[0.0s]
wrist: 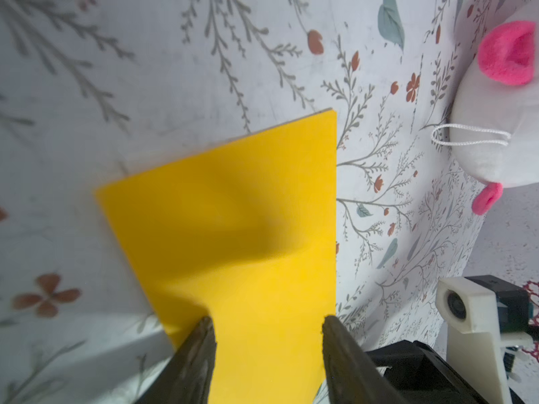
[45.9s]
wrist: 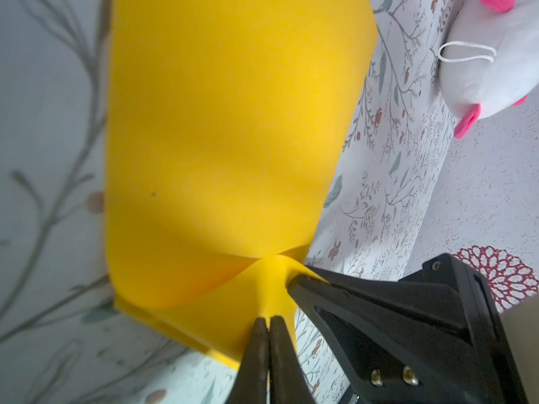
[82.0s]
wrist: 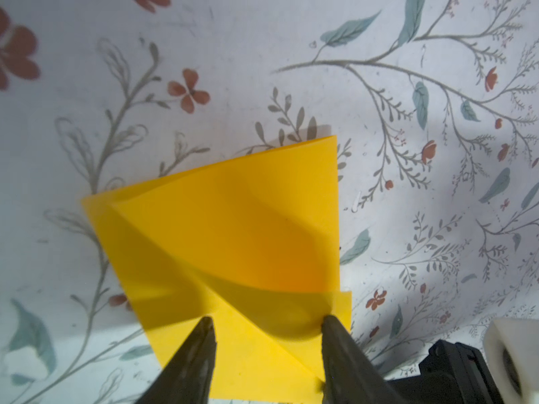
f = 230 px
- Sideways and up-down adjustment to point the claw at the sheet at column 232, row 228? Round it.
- Left: 1 centimeter, up: 4 centimeters.
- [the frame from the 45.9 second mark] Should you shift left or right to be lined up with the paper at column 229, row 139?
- Left.
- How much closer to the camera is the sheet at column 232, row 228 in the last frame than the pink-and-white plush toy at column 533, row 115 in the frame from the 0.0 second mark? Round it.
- 4 centimeters.
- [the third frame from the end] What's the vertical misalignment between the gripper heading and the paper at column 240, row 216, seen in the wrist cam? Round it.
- Up: 4 centimeters.
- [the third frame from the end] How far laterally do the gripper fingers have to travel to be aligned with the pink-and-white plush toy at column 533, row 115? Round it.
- Right: 16 centimeters.
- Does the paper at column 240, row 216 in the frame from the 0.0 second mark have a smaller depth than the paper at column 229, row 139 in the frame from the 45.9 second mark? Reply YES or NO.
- NO.
